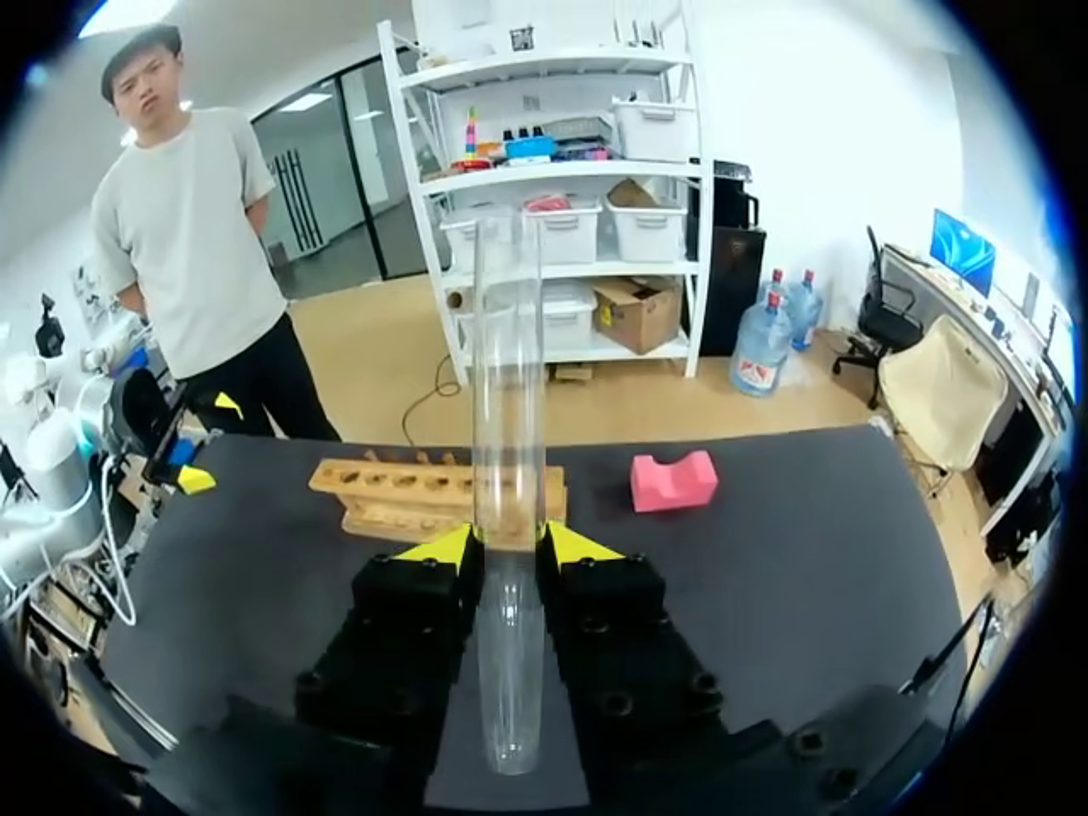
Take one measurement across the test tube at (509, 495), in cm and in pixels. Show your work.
True size ≈ 2.1 cm
Edge pixels: (475, 495), (543, 495)
Size in pixels = 543 − 475 = 68 px
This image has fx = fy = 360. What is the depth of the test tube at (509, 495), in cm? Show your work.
Depth = focal length × true size / size in pixels = 360 × 2.1 / 68 = 11.1 cm
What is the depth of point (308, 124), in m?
2.261
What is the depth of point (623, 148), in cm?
108.7
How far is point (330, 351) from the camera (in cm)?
235.9
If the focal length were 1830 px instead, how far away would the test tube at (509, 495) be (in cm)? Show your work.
Depth = focal length × true size / size in pixels = 1830 × 2.1 / 68 = 56.5 cm
